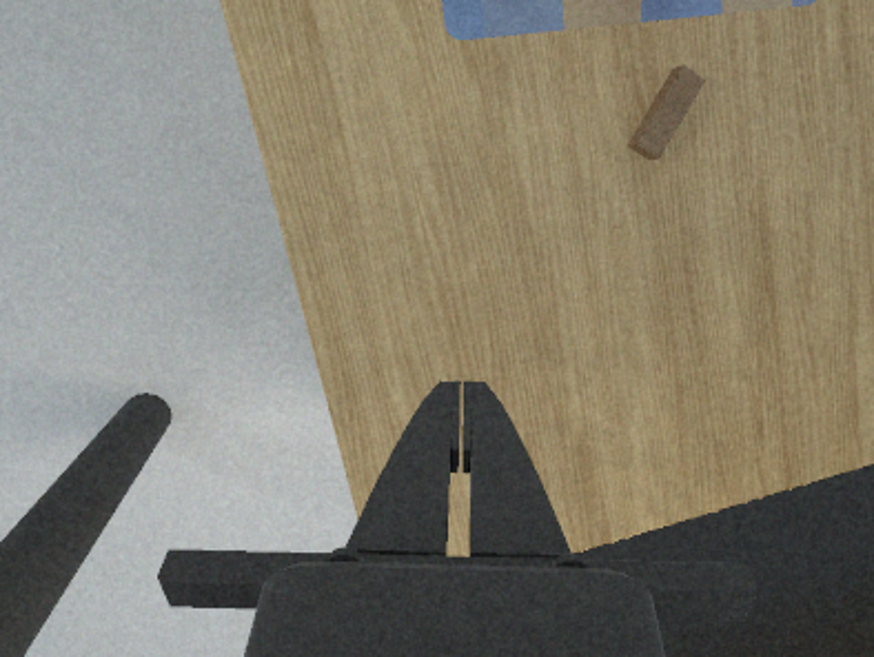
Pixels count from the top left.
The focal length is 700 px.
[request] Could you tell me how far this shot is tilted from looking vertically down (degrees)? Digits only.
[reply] 15
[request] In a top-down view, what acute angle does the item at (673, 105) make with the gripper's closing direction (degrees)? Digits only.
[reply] 61
